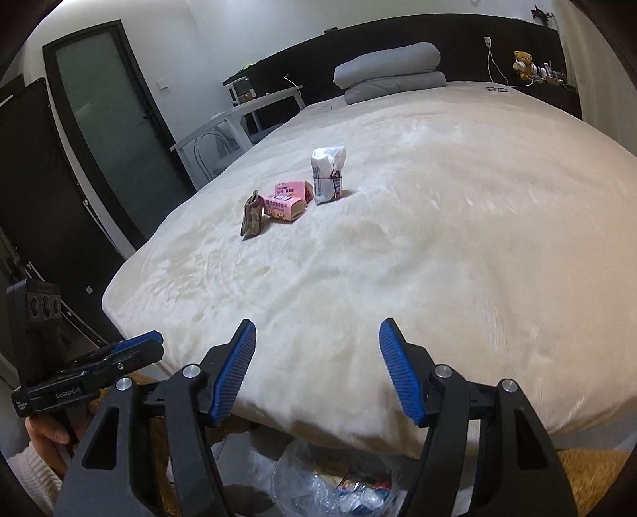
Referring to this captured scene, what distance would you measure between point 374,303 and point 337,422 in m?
0.11

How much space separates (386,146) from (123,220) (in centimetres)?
148.5

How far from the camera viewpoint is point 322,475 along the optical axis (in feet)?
1.35

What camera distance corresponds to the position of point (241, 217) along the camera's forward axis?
43.2 centimetres

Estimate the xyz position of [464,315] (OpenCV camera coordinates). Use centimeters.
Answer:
(11.8, 4.0, 16.5)

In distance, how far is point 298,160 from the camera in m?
0.53

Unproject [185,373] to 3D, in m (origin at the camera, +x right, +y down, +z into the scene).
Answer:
(-0.047, 0.040, 0.074)

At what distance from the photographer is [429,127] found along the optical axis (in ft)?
1.42

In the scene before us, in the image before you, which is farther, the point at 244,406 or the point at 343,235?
the point at 343,235

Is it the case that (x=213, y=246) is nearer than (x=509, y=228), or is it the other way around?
(x=509, y=228)

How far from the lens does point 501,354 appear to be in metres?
0.13

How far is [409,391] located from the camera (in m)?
0.07

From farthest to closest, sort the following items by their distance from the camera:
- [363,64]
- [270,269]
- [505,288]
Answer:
[363,64] > [270,269] > [505,288]

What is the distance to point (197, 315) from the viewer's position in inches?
11.19

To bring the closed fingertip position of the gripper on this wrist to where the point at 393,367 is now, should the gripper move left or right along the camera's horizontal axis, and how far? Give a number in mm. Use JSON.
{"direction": "right", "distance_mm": 33}

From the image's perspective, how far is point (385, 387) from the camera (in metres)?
0.16

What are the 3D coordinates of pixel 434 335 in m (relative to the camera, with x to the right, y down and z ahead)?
(0.091, 0.054, 0.166)

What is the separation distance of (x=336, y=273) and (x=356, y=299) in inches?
1.64

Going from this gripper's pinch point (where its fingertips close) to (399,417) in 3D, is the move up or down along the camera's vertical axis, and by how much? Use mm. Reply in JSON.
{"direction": "down", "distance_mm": 73}

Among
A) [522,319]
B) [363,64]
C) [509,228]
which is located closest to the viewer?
[522,319]

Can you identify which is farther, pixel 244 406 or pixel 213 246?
pixel 213 246

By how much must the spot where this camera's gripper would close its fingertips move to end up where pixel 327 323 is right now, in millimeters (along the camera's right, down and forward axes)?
(9, 16, 85)

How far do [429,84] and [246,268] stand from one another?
1451 mm

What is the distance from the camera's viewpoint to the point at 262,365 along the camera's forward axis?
0.687 ft

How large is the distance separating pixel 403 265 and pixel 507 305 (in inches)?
4.19

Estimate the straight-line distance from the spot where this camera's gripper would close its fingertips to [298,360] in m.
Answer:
0.09

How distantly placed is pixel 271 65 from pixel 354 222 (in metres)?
2.12
